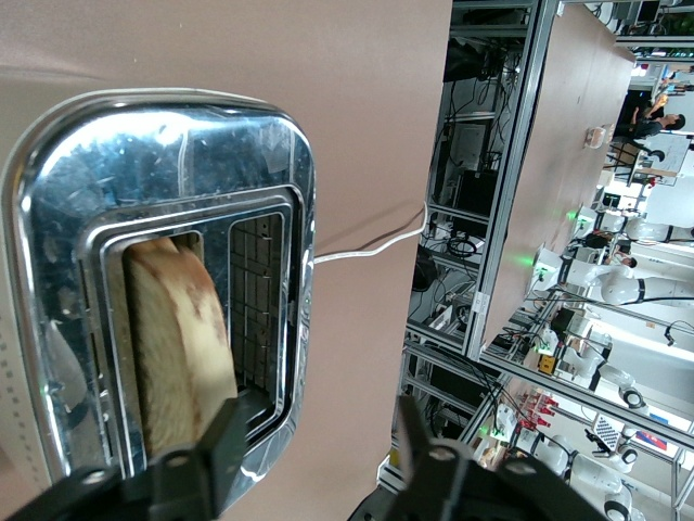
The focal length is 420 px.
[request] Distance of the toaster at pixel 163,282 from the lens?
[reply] Roughly 16.0 cm
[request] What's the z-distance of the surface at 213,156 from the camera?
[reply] Roughly 17.6 cm
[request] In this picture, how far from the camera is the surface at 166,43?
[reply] Roughly 32.3 cm
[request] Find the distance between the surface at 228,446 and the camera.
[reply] Roughly 13.4 cm
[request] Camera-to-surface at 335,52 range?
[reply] Roughly 47.6 cm
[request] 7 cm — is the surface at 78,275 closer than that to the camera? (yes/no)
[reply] No
